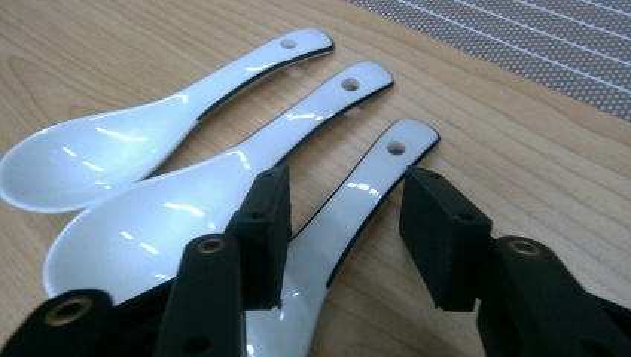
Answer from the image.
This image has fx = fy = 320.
(1) If I'm looking through this camera, how far away is the point at 399,63, in inches?
Solution: The z-distance from the camera to the point at 399,63 is 5.5 in.
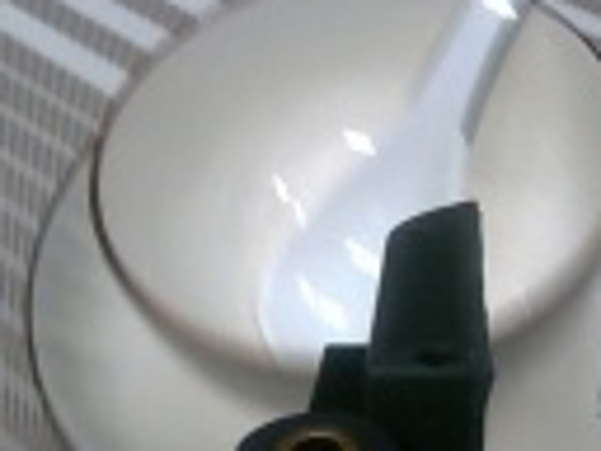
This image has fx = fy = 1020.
(2) If I'm looking through this camera, how far away is the point at 434,420, in inches?
Solution: The z-distance from the camera to the point at 434,420 is 3.0 in.
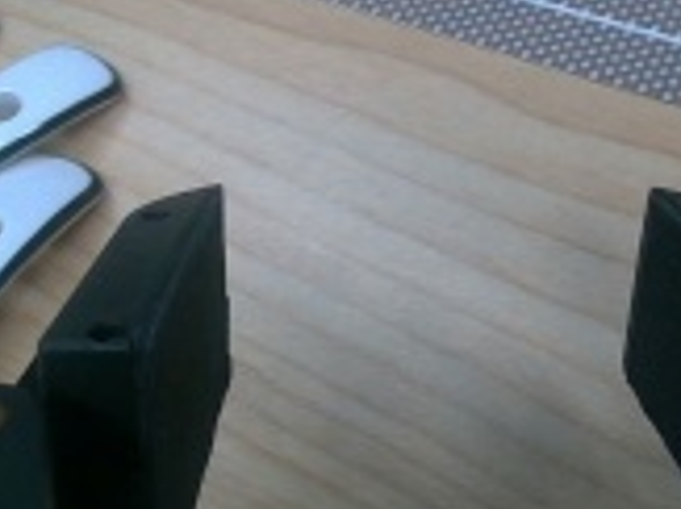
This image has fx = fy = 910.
(3) If I'm looking through this camera, how far away is the point at 177,139, in inches?
Solution: The z-distance from the camera to the point at 177,139 is 6.0 in.
